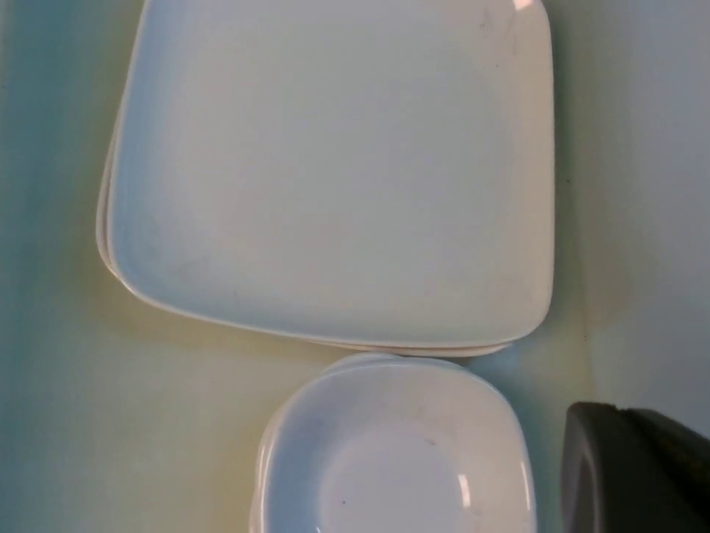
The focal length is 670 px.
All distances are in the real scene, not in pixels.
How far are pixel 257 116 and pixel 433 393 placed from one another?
0.178 m

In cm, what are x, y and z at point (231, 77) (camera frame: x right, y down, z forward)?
(-6.9, -10.5, 37.4)

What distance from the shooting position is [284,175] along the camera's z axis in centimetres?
36.7

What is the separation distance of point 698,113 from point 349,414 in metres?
0.222

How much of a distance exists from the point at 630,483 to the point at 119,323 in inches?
11.66

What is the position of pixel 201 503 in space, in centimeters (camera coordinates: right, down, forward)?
(-7.3, 11.3, 32.1)

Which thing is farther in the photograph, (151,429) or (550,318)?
(550,318)

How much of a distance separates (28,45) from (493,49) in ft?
0.867

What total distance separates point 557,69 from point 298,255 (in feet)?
0.714

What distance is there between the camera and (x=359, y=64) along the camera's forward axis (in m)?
0.392

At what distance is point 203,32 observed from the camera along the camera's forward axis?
0.374m

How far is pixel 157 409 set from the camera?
329 millimetres

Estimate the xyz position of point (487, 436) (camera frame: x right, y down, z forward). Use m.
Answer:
(0.066, 0.085, 0.331)

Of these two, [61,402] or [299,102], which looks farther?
[299,102]

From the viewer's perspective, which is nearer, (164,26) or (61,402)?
(61,402)

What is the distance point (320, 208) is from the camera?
1.204 feet

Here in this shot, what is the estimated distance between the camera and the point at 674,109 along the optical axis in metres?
0.334

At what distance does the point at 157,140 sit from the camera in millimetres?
354

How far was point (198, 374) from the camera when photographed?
337 mm

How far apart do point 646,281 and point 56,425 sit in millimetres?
304

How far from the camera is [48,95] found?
1.188ft
